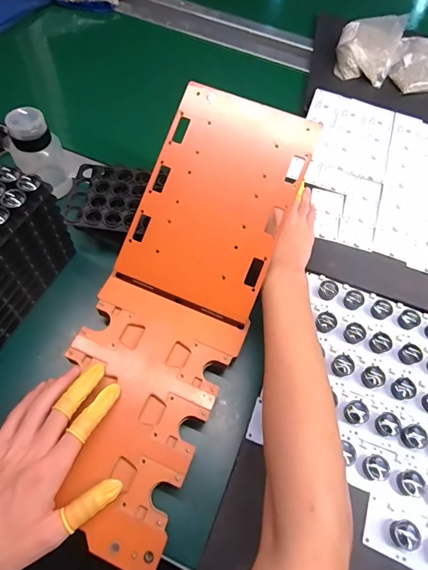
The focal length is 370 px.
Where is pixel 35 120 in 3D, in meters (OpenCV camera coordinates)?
(-0.210, -0.194, 0.418)

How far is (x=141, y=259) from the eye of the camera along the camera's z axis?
1.351 feet

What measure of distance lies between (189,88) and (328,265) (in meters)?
0.28

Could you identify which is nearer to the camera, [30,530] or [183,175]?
[30,530]

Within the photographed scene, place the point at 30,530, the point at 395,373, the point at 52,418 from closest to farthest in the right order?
the point at 30,530 → the point at 52,418 → the point at 395,373

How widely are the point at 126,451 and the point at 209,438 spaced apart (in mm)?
91

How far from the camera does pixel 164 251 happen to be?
40.9cm

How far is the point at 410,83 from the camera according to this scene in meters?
0.69

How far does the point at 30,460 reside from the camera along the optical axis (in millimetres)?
309

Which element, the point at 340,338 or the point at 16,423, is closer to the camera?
the point at 16,423

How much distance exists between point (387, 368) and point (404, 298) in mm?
96

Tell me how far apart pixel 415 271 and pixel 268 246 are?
22.2 centimetres

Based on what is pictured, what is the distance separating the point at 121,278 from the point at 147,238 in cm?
5.7

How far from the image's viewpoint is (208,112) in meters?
0.41

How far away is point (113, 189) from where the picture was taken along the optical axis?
474 mm

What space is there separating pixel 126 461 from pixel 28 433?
0.09 meters

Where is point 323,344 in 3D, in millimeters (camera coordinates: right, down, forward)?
(128, 69, 439)

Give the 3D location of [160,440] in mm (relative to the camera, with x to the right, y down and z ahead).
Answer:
(-50, 146, 353)

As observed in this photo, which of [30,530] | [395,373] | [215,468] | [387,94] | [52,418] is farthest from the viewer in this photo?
[387,94]

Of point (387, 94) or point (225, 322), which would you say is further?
point (387, 94)

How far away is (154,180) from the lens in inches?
16.20

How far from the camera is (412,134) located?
24.31 inches

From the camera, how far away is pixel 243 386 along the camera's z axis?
1.354 ft
